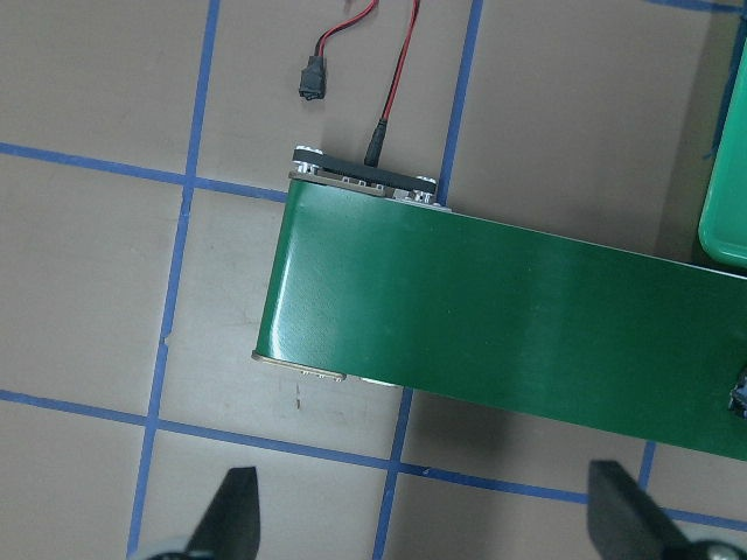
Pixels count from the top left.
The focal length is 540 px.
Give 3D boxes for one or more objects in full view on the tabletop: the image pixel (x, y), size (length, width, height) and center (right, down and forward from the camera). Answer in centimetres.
1. black cable connector: [313, 79]; [3.7, 2.3, 1.6]; [-5.5, -18.5, 49.9] cm

